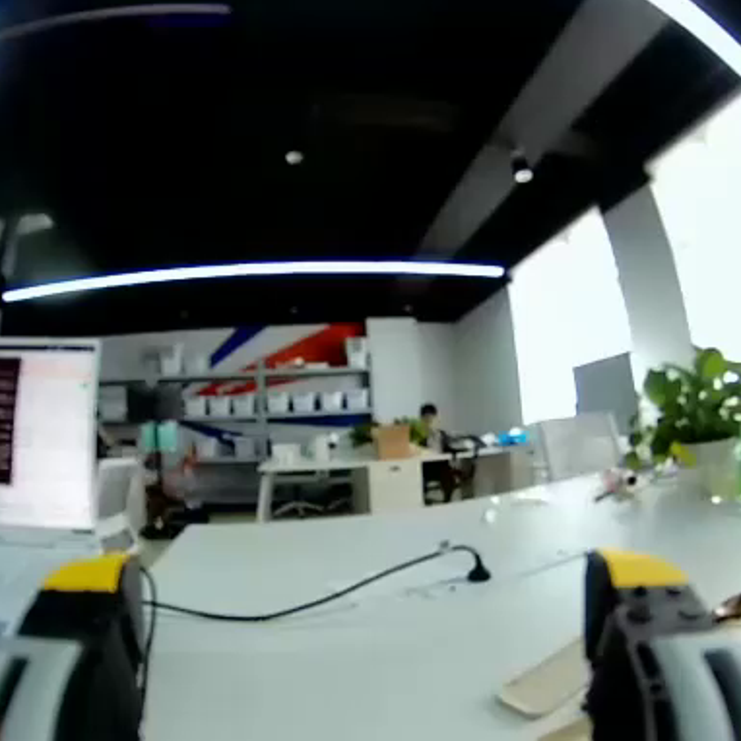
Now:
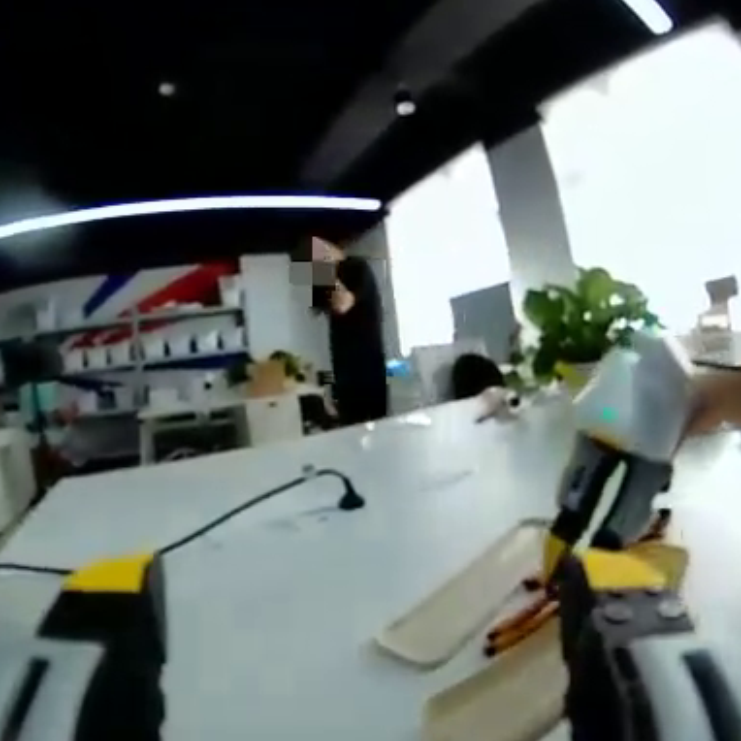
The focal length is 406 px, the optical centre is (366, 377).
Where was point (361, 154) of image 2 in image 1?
[484, 221]
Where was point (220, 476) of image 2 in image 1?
[352, 540]
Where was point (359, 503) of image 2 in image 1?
[486, 576]
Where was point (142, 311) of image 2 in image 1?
[268, 366]
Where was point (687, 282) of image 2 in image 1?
out of view
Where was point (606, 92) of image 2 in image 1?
[706, 144]
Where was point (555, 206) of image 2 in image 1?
[670, 271]
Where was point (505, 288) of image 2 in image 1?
[626, 358]
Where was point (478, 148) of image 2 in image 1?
[594, 211]
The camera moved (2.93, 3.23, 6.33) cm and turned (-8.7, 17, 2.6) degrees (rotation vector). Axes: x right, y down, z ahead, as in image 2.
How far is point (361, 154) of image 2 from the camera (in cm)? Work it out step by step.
In image 1: (484, 221)
Lens distortion: too large to triangulate
Depth by eye ≈ 329.4 cm
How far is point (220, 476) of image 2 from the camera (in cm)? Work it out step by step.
In image 1: (352, 540)
Lens distortion: too large to triangulate
Depth by eye ≈ 75.9 cm
